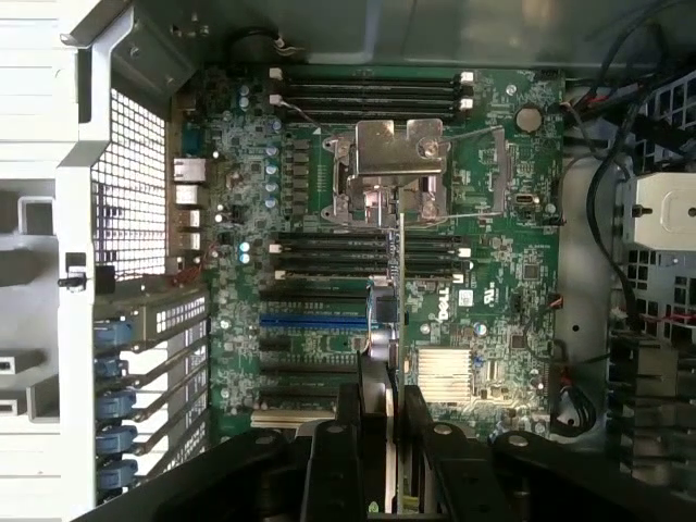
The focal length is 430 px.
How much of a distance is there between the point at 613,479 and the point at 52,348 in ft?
1.394

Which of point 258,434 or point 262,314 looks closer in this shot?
point 258,434

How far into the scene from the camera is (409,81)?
337 millimetres

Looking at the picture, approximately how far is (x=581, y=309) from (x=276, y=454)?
34.0 cm

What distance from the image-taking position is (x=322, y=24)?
11.27 inches

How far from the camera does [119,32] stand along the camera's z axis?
0.688 ft

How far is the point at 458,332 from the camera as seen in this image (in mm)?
350

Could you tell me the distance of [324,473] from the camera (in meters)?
0.085

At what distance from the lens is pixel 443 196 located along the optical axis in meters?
0.332

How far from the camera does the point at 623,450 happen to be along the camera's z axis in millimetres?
286

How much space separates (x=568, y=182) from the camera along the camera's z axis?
1.140 ft

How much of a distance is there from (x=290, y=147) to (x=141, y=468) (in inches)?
9.69

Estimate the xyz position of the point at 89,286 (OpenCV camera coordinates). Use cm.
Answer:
(-12.3, 1.0, 20.2)

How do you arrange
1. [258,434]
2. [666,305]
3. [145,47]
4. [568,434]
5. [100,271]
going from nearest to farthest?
[258,434], [100,271], [145,47], [666,305], [568,434]

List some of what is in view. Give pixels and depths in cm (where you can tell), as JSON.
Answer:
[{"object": "large green motherboard", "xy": [500, 295], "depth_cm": 34.8}, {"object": "bright polished metal socket plate", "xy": [386, 151]}]

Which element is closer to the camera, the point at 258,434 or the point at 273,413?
the point at 258,434

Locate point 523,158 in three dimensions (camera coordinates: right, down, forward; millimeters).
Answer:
(141, -86, 341)

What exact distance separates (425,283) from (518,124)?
0.475ft
